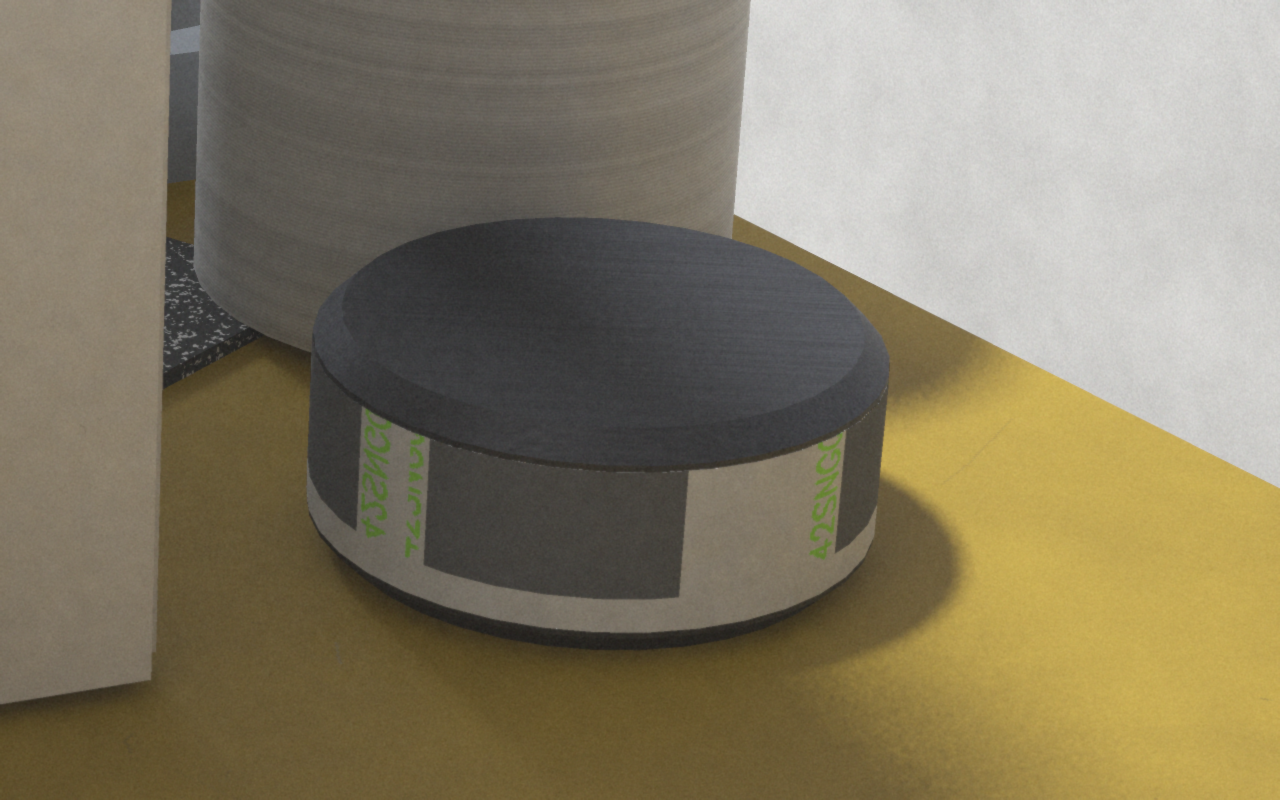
(1) How far away does the can @ x=595, y=432 sit from the point where this was shot? Use millimetres.
Solution: 628
(2) What's the depth of point x=158, y=363 in this frame? Use millimetres.
Solution: 609
(3) When you look at this photo, can you tell me which of the two, point x=827, y=198 or point x=28, y=659, is positioned farther away from the camera that took it?
Solution: point x=827, y=198
(4) In this photo, does point x=877, y=647 lie less than 300 mm from the point the shot was taken from?
Solution: No.
(5) Tell me the distance from the viewpoint to point x=562, y=547. Use millimetres.
Solution: 632
(6) What's the distance from my viewpoint to point x=519, y=440? Use millimetres.
Solution: 628
(7) the camera and point x=835, y=454 less than 1000 mm apart?
Solution: Yes.
